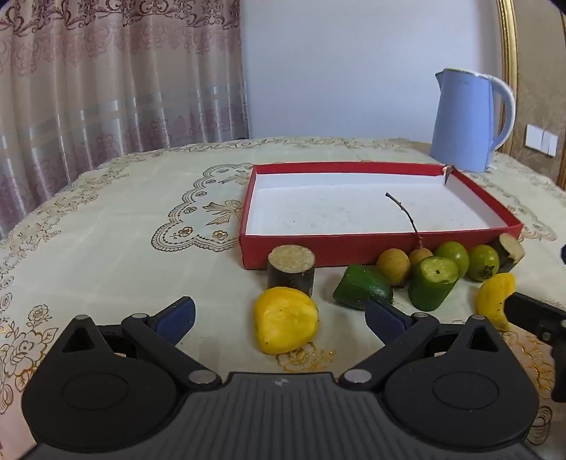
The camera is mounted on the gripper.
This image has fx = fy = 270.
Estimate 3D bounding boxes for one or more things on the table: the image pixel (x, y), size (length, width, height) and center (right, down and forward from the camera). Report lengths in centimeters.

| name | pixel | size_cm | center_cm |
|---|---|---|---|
| yellow vegetable piece | [286, 318] | [3.8, 3.2, 3.0] | [0.3, 5.9, 15.7] |

